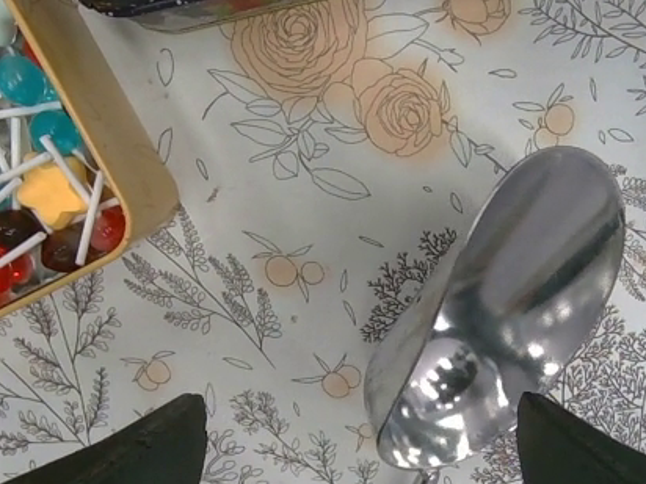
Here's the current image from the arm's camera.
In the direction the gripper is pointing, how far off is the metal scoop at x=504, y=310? 3.2 centimeters
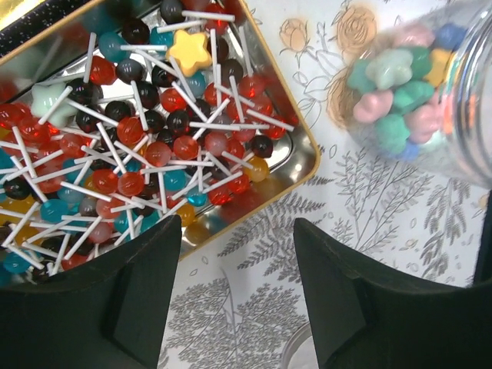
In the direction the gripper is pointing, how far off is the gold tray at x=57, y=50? 5.5 centimeters
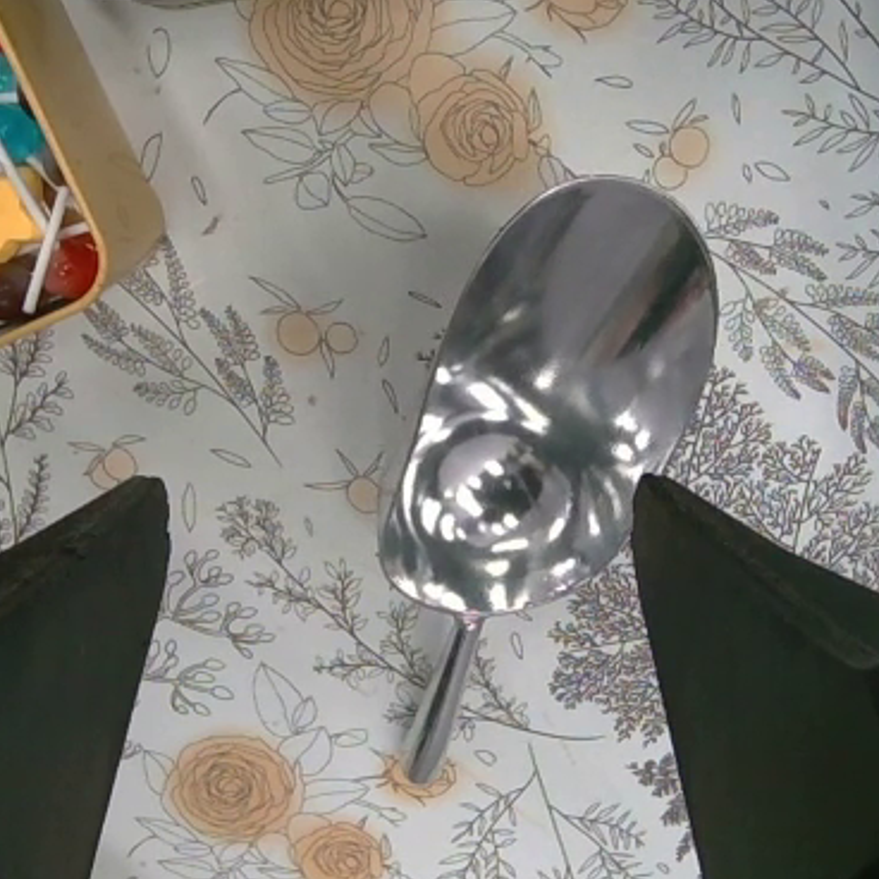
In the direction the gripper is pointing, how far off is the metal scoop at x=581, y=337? 3.5 centimeters
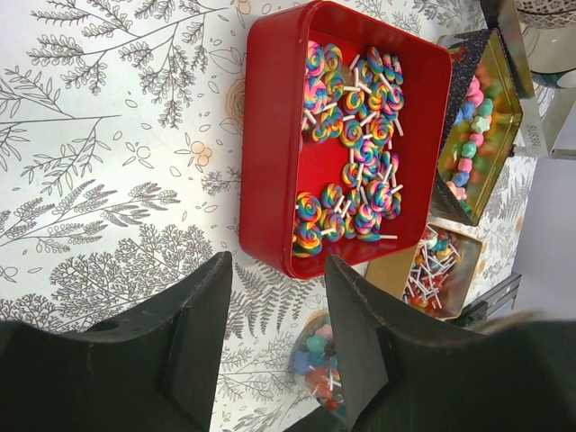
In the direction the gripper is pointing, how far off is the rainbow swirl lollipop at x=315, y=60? 18.4 centimeters
